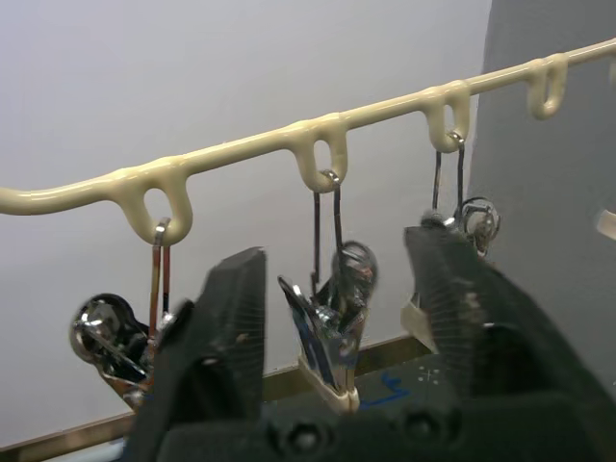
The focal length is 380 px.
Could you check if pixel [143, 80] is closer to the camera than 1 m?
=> yes
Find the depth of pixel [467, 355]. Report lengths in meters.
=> roughly 0.072 m
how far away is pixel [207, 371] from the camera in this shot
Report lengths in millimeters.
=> roughly 70 mm
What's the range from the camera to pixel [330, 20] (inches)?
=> roughly 25.5 in
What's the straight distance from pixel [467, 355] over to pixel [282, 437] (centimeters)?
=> roughly 3.8 cm
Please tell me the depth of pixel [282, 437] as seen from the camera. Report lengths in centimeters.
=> roughly 5.4 cm
